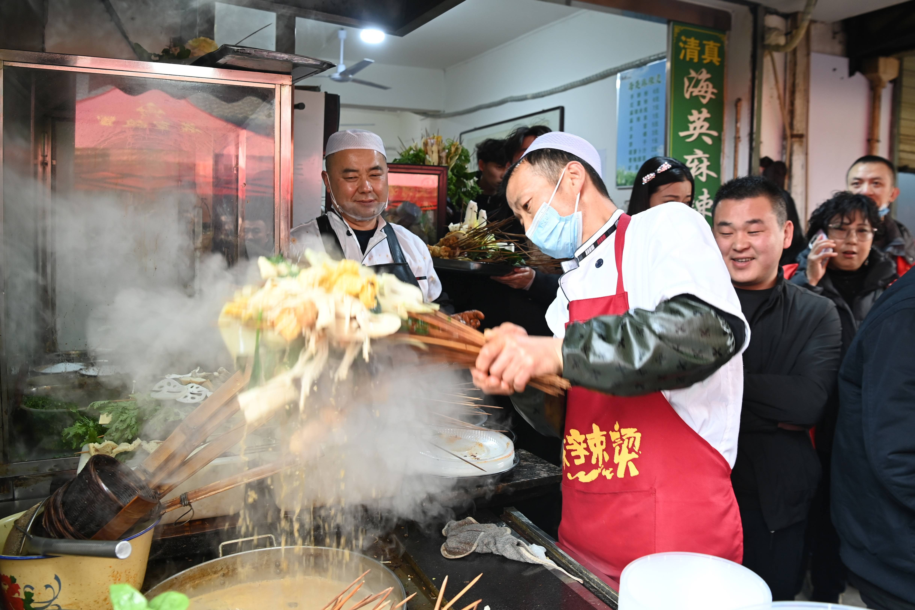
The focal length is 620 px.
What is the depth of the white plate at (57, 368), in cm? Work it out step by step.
Edges: (36, 369), (85, 365)
Real size ≈ 20.2 cm
Size in the image = √((85 − 36)² + (369 − 365)²) = 49 px
Depth = focal length × real size ÷ size in the image = 620 × 20.2 ÷ 49 = 255.6 cm
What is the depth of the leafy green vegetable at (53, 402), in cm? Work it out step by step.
Edges: (21, 402), (77, 404)
Real size ≈ 21.3 cm
Size in the image = √((77 − 21)² + (404 − 402)²) = 56 px
Depth = focal length × real size ÷ size in the image = 620 × 21.3 ÷ 56 = 235.8 cm
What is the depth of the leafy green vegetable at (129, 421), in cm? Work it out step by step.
Edges: (98, 412), (160, 402)
Real size ≈ 23.1 cm
Size in the image = √((160 − 98)² + (412 − 402)²) = 63 px
Depth = focal length × real size ÷ size in the image = 620 × 23.1 ÷ 63 = 227.3 cm
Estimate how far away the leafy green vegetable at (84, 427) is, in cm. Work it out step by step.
Edges: (66, 427), (102, 442)
Real size ≈ 14.0 cm
Size in the image = √((102 − 66)² + (442 − 427)²) = 39 px
Depth = focal length × real size ÷ size in the image = 620 × 14.0 ÷ 39 = 222.6 cm
